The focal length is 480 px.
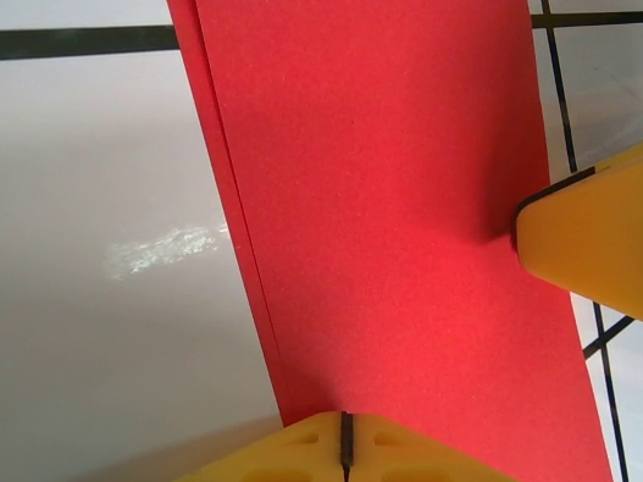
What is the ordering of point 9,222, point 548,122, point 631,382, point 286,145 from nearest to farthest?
point 9,222
point 286,145
point 548,122
point 631,382

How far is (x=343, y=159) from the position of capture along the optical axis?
0.323ft

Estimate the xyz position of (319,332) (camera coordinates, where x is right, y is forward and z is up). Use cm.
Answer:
(0.0, 9.4, -1.8)

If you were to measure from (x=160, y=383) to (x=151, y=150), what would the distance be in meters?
0.037

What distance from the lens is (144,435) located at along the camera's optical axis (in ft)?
0.249

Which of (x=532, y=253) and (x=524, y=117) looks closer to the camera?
(x=532, y=253)

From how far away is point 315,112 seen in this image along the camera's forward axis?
0.313 feet

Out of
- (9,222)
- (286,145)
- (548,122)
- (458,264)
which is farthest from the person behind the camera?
(548,122)

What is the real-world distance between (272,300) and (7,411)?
0.043 metres

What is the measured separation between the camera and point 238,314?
0.279ft

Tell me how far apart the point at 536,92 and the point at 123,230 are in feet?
0.380

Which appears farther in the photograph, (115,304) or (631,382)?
(631,382)

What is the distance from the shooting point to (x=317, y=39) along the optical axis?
3.78 inches

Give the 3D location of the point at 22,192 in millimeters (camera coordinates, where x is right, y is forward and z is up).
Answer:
(-42, 69, 7)

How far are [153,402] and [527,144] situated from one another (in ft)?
0.373

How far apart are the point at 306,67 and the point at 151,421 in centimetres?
6.9

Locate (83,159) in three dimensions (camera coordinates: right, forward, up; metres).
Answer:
(-0.035, 0.073, 0.012)

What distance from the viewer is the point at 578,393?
5.63 inches

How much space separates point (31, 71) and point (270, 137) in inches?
1.48

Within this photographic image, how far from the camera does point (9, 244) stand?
68mm

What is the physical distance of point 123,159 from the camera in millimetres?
76

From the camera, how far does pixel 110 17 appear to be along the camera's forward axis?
76 mm

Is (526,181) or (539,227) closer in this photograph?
(539,227)
